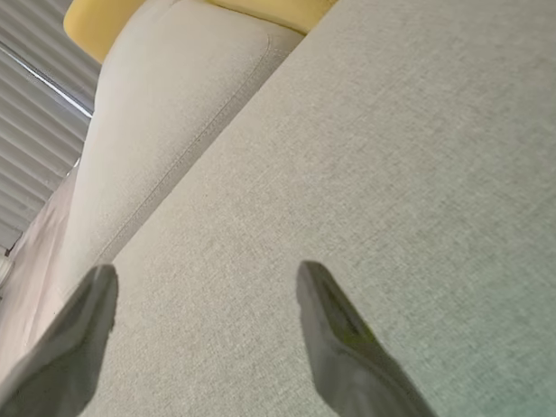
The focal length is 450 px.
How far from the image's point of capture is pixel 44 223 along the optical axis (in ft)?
10.60

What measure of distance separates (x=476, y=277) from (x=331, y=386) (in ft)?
0.32

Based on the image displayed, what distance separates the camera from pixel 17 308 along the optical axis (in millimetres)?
2357

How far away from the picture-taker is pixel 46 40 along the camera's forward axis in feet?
10.72

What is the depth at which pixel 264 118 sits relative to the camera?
35.3 centimetres

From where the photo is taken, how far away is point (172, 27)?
112.8cm

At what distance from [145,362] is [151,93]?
2.154 feet

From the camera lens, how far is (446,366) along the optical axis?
15.1 centimetres

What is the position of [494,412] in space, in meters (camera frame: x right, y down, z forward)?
(0.063, 0.060, 0.137)

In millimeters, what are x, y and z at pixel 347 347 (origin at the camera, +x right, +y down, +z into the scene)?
(12, 25, 82)

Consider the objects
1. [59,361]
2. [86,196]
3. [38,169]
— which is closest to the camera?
[59,361]

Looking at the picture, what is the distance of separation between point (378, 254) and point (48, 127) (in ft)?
12.86

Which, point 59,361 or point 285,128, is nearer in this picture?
point 59,361

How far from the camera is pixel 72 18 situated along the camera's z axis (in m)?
2.54

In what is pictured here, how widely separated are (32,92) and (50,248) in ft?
4.95

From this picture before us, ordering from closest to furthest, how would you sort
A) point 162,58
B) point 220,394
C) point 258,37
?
point 220,394 < point 258,37 < point 162,58

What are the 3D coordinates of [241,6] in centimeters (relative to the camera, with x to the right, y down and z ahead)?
(-7.9, -41.9, 95.7)

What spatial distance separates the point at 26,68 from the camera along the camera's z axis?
10.781 feet

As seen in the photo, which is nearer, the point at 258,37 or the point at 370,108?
the point at 370,108

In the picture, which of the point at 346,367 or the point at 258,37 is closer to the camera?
the point at 346,367

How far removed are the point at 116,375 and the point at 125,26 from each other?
244.5cm

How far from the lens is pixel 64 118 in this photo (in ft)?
11.58

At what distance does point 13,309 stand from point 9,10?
2.24m
